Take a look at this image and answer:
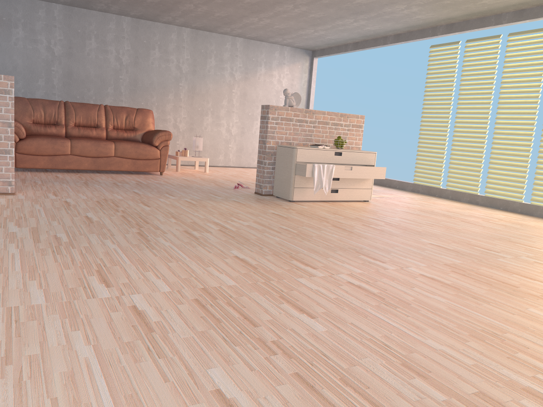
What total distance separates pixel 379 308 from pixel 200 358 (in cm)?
94

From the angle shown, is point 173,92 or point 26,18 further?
point 173,92

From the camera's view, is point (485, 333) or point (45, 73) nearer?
point (485, 333)

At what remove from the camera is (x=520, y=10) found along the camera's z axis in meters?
5.77

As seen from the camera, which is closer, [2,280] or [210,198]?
[2,280]

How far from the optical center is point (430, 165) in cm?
704

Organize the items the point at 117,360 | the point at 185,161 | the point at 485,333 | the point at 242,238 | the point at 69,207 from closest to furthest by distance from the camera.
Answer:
the point at 117,360
the point at 485,333
the point at 242,238
the point at 69,207
the point at 185,161

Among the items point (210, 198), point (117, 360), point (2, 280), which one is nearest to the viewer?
point (117, 360)

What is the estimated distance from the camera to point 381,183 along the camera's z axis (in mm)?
7944

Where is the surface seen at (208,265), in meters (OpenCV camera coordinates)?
(-0.35, 0.34, 2.59)

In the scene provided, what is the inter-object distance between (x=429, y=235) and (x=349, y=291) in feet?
6.12

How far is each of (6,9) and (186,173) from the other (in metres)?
3.60

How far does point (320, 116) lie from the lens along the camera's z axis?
5.74 metres

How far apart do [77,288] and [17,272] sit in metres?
0.38

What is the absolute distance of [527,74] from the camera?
574cm

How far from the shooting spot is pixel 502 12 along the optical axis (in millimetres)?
5936

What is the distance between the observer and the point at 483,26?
6.22 metres

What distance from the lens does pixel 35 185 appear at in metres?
4.94

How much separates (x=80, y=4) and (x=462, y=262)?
6.89 metres

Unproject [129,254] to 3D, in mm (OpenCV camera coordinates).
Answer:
(-805, 290, 2669)

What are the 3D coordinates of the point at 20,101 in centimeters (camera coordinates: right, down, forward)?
(-348, -141, 652)

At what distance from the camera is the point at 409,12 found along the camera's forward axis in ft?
20.6

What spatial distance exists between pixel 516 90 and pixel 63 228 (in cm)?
544
